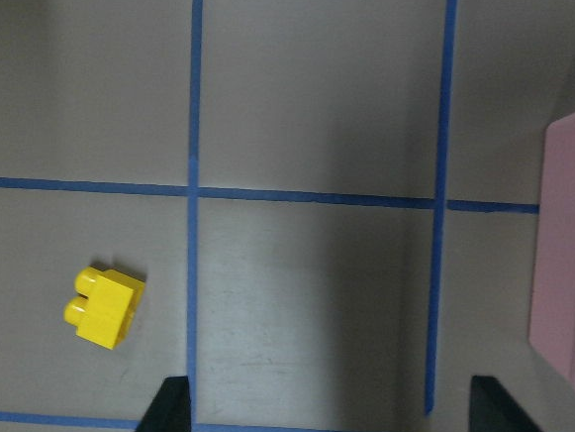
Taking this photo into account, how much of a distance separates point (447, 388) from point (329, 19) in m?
0.381

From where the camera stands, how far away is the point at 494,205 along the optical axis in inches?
17.39

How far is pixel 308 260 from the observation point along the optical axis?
453 millimetres

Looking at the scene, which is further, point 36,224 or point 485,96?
point 36,224

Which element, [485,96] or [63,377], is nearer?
[485,96]

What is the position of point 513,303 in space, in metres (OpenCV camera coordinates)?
(0.223, 0.086, 0.448)

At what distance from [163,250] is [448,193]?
28.5 centimetres

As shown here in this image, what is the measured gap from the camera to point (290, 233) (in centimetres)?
45.2

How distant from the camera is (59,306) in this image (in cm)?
46.8

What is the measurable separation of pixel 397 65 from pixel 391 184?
11.3 centimetres

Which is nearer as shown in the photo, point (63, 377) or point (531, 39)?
point (531, 39)

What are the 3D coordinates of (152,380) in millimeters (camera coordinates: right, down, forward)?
(-137, 168, 470)

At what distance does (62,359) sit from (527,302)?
470 mm

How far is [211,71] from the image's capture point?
0.444m

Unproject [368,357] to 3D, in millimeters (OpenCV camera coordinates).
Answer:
(81, 141, 458)

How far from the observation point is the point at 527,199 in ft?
1.443

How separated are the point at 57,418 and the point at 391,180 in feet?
1.370

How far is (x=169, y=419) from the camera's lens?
0.123 metres

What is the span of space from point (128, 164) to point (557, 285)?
41.1 centimetres

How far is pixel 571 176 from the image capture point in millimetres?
378

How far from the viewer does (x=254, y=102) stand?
0.444 m
